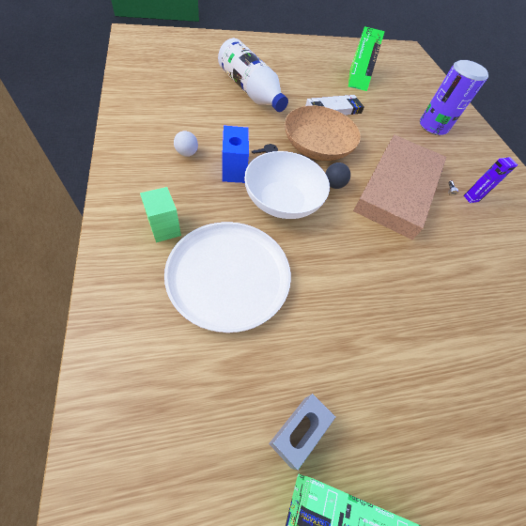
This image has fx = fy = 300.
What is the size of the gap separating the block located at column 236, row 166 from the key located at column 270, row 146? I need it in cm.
1.6 cm
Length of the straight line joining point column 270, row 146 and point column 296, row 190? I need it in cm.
11.5 cm
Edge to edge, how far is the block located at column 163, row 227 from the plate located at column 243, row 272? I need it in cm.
1.4 cm
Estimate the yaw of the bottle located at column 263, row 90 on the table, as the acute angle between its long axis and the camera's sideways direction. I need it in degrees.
57 degrees
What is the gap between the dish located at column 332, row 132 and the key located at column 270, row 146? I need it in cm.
2.5 cm
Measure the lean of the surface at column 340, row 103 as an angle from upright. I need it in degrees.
89 degrees
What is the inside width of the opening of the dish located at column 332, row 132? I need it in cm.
14.1 cm
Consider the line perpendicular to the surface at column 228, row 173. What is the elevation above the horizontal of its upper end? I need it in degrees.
0 degrees
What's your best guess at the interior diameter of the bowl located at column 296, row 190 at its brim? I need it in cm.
12.6 cm
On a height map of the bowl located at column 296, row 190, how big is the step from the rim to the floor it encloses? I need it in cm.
3.8 cm
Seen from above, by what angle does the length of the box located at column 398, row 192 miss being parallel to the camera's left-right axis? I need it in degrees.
61 degrees
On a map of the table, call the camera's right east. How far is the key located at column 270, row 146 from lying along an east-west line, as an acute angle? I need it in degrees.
20 degrees
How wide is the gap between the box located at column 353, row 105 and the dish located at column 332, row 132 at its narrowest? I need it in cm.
0.9 cm
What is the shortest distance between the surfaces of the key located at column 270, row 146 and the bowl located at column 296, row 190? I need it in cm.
5.7 cm
